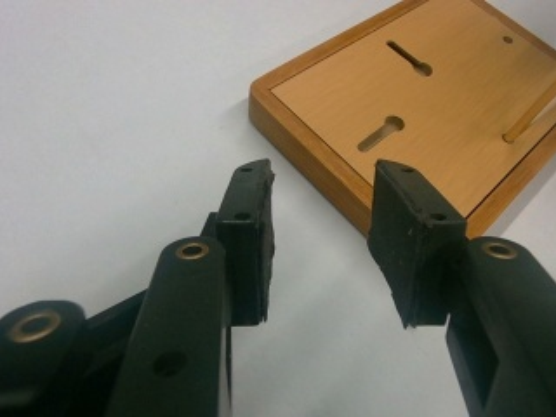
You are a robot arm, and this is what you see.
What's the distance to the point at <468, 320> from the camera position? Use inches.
Approximately 2.8in
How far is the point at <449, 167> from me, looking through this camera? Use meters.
Approximately 0.174m
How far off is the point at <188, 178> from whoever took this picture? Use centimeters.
Approximately 17.6cm
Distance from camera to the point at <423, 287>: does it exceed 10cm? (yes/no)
No
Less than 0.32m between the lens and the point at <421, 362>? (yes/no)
Yes
